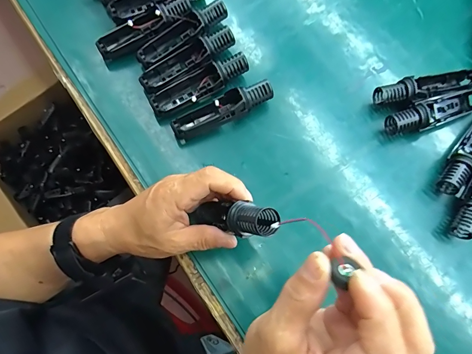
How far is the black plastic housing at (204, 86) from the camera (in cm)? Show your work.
Opposite edges: (154, 113), (247, 59)
Real span ≈ 12.6 cm
Span in pixels = √((247 - 154)² + (113 - 59)²) = 108 px
Focal length ≈ 330 px
Depth = focal length · real span / span in pixels = 330 · 12.6 / 108 = 38.5 cm
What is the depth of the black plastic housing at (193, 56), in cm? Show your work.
Opposite edges: (142, 87), (231, 31)
Real span ≈ 12.7 cm
Span in pixels = √((231 - 142)² + (87 - 31)²) = 105 px
Depth = focal length · real span / span in pixels = 330 · 12.7 / 105 = 39.9 cm
